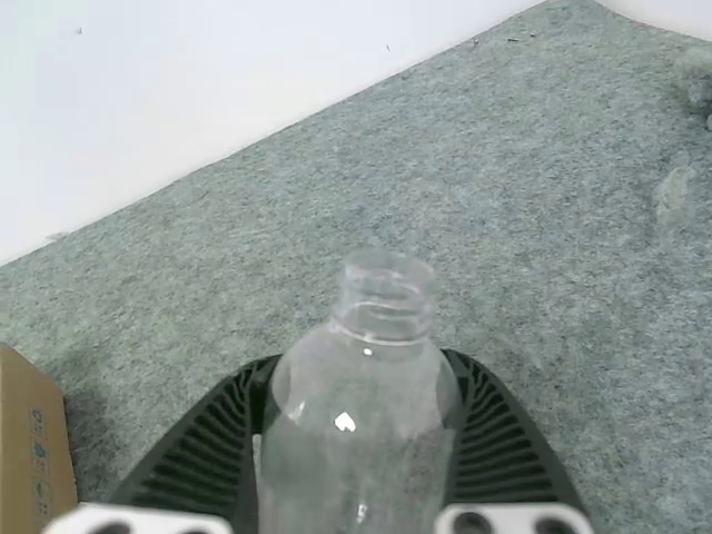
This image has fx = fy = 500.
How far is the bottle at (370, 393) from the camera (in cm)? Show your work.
Physical size ≈ 4.3 cm
Endpoints: (270, 391), (460, 396)
Apparent size = √((460 − 270)² + (396 − 391)²) = 190 px
Distance from the camera = focal length × physical size / apparent size = 500 × 4.3 / 190 = 11.3 cm
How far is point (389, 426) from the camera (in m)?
0.11
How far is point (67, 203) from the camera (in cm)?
34.6
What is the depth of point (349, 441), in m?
0.11
